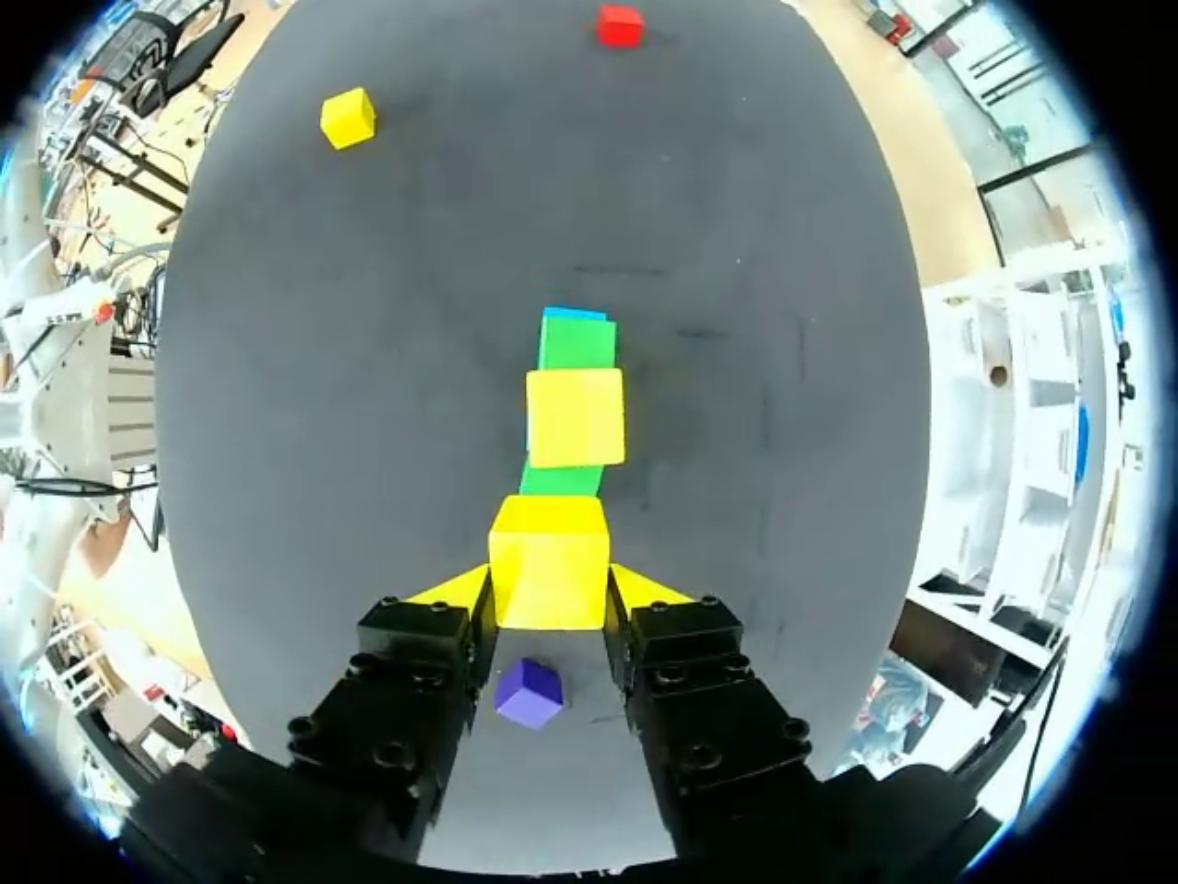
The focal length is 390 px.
Input: So the gripper opens to 7.2 cm. Is the yellow cube @ 575,404 too wide for it? Format: JSON
Output: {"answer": false}
Input: Suppose the yellow cube @ 575,404 doesn't move. Would the purple cube @ 529,695 have to travel farther from the camera or closer to the camera to reach it? Format: JSON
Output: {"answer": "closer"}
Input: Up or down in the image: which way must the purple cube @ 529,695 move to reach the yellow cube @ 575,404? Format: JSON
Output: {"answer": "up"}
